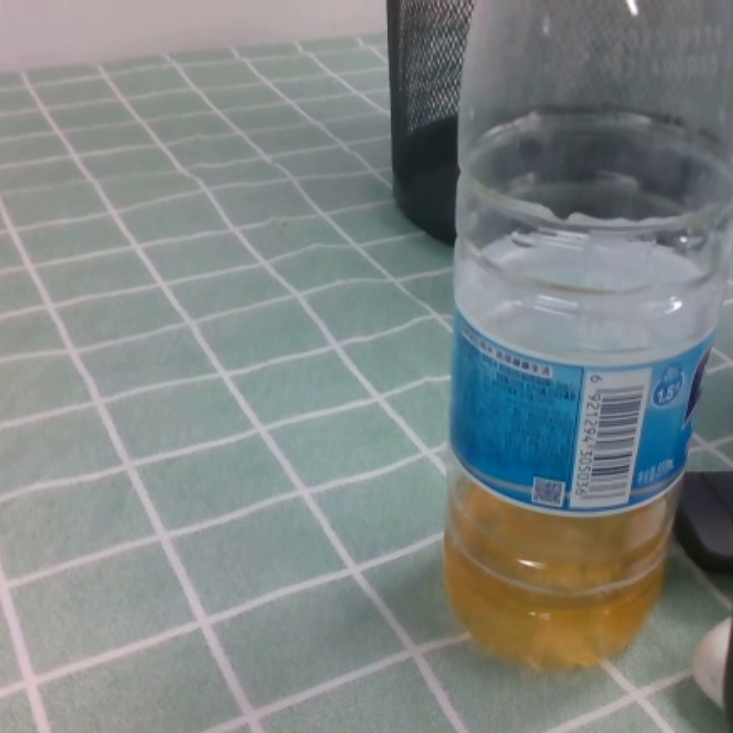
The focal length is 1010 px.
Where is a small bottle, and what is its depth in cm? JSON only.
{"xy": [609, 113], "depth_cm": 19.8}
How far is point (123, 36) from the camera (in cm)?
68.2
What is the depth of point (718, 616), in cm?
29.9
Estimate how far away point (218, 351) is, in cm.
40.6
